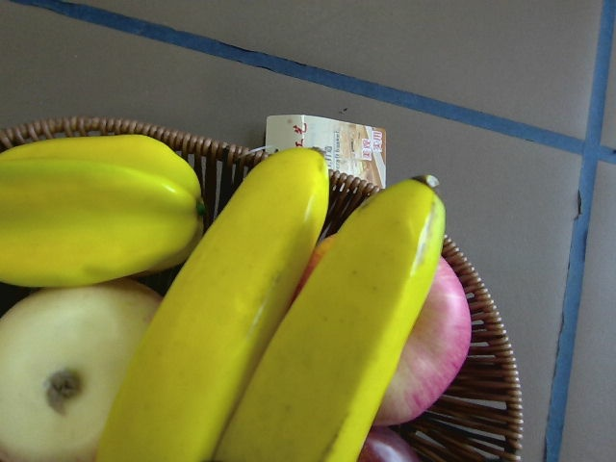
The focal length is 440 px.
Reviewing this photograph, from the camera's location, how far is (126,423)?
11.4 centimetres

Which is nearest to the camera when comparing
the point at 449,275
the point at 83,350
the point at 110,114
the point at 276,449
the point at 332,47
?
the point at 276,449

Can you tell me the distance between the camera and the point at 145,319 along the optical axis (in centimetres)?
17.0

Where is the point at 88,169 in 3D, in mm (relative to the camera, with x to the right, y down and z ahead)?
(-82, -22, 165)

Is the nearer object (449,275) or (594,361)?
(449,275)

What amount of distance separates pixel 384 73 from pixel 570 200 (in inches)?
5.47

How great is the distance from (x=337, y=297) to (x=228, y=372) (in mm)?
34

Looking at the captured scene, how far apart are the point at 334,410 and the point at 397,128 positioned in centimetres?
20.0

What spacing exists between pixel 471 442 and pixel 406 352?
0.291 feet

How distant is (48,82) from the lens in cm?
25.2

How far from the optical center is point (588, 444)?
253 mm

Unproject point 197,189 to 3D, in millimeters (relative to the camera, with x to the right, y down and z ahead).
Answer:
(-48, -17, 191)

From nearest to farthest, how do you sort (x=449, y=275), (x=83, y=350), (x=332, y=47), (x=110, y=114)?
(x=83, y=350) → (x=449, y=275) → (x=110, y=114) → (x=332, y=47)

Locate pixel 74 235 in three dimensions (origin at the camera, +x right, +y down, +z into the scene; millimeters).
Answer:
(-88, 2, 166)

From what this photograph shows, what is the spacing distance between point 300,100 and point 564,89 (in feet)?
0.560

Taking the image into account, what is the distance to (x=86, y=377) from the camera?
0.512 feet

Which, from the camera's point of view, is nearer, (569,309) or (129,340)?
(129,340)

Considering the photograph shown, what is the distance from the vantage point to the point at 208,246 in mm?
130

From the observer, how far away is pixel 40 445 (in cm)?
15.0

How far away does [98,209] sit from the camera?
166 mm

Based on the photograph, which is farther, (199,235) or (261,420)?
(199,235)

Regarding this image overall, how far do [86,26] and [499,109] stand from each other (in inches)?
9.98

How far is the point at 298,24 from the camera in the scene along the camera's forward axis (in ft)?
0.896
